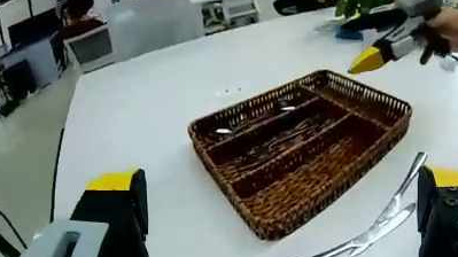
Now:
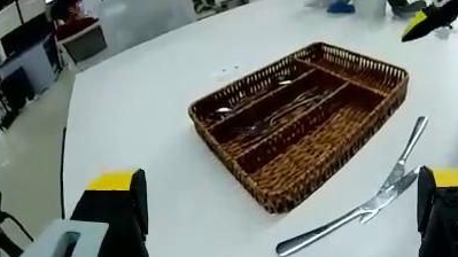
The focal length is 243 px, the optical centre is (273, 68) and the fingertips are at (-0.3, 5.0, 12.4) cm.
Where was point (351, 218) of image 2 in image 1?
[341, 251]
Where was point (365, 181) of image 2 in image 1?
[359, 214]
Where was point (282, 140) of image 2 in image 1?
[279, 168]
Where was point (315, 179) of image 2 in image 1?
[308, 210]
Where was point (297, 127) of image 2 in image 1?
[296, 156]
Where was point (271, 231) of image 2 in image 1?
[261, 256]
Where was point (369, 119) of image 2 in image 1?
[368, 153]
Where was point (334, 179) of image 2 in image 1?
[328, 210]
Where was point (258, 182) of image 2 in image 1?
[252, 208]
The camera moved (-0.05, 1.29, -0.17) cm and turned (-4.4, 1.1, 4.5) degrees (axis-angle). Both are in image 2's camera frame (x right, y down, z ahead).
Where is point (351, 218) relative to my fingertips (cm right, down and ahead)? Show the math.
In image 1: (341, 251)
Lens distortion: too large to triangulate
Estimated depth: about 24.2 cm
Right of the camera: about 9.5 cm
Down from the camera: about 18.1 cm
Offset = (right, down, depth) - fingertips = (9.5, 18.1, 24.2) - (-0.3, 5.0, 12.4) = (9.8, 13.1, 11.8) cm
Between the fingers? no
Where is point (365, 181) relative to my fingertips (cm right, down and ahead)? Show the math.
In image 1: (359, 214)
Lens distortion: too large to triangulate
Estimated depth: about 28.6 cm
Right of the camera: about 12.5 cm
Down from the camera: about 15.3 cm
Offset = (right, down, depth) - fingertips = (12.5, 15.3, 28.6) - (-0.3, 5.0, 12.4) = (12.8, 10.3, 16.2) cm
Between the fingers? no
